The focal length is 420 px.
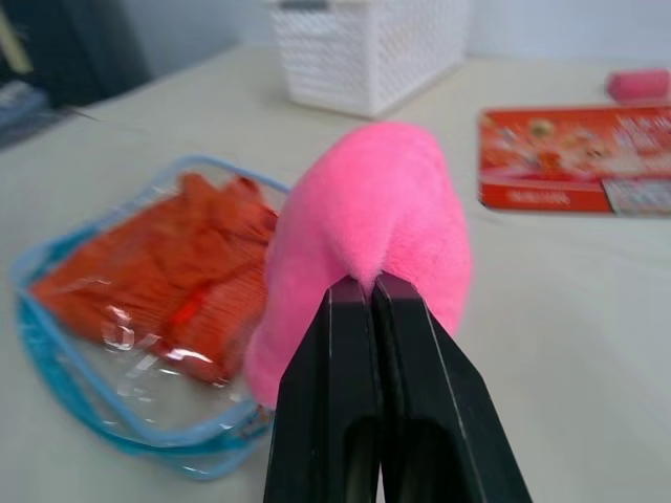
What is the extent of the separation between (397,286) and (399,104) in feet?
1.603

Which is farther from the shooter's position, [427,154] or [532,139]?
[532,139]

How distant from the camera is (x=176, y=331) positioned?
248 mm

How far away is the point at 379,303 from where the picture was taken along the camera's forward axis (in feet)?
0.253

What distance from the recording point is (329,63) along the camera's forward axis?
0.494 meters

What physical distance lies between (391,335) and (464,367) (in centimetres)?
1.2

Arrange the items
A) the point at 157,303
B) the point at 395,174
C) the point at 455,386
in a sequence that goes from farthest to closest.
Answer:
the point at 157,303
the point at 395,174
the point at 455,386

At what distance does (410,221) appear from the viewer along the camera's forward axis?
10.4 cm

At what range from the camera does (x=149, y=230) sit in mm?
323

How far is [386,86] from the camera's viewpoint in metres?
0.524

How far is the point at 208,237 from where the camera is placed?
0.993 feet

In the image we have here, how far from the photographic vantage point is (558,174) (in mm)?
365

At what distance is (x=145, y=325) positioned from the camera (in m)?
0.259

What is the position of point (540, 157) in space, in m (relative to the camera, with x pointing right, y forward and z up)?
(0.197, 0.389, 0.087)

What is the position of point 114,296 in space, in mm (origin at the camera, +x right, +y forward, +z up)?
(-142, 270, -30)

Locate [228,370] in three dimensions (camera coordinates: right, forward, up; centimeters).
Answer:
(-6.0, 23.9, -7.0)

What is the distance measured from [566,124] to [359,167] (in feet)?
1.349

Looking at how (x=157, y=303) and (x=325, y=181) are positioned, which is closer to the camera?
(x=325, y=181)

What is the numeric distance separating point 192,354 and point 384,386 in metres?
0.201

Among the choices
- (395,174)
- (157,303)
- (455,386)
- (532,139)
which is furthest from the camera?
(532,139)

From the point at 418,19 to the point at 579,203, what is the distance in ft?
1.078

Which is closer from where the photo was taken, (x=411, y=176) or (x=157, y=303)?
(x=411, y=176)

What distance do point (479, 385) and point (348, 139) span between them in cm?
7.9
